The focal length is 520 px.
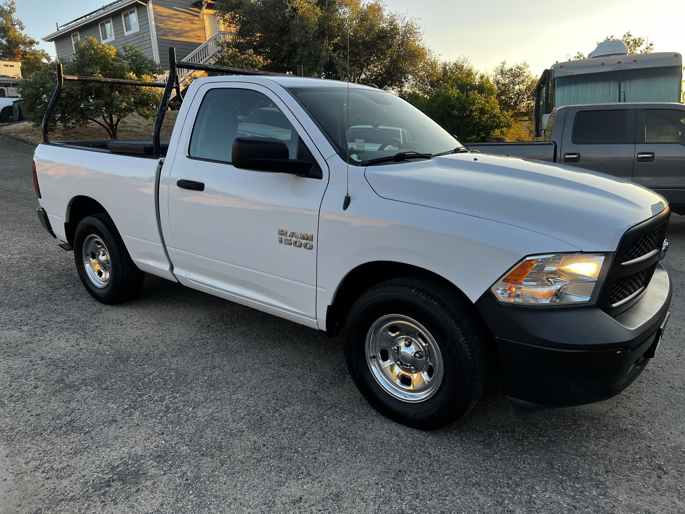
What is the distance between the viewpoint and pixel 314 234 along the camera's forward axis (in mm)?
2979

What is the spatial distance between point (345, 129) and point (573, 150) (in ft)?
17.9

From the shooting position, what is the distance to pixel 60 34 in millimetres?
29906

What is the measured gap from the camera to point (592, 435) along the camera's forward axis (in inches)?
111

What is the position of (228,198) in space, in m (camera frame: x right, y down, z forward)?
(-0.74, -0.38, 3.37)

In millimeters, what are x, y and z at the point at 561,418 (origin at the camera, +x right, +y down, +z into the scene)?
(1265, 932, 2984)

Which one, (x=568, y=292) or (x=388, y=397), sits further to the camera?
(x=388, y=397)

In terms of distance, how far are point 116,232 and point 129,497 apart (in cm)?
265

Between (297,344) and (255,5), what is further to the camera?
(255,5)

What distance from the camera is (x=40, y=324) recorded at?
169 inches

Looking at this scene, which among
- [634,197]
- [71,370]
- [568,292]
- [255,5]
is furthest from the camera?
[255,5]

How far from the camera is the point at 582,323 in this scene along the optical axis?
2.28 metres

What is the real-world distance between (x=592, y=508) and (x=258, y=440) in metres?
1.64

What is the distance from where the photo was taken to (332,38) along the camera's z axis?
813 inches

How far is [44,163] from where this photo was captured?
16.1 ft

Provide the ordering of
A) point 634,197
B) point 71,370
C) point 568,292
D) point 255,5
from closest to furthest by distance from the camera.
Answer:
point 568,292, point 634,197, point 71,370, point 255,5

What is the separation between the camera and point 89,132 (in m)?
17.0

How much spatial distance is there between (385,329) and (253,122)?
5.46 ft

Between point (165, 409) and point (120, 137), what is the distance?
15928mm

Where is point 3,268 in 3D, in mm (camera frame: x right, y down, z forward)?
(-3772, 133, 5750)

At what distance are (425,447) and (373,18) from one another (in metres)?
21.2

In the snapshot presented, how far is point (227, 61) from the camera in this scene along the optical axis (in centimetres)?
1852

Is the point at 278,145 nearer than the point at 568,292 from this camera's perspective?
No
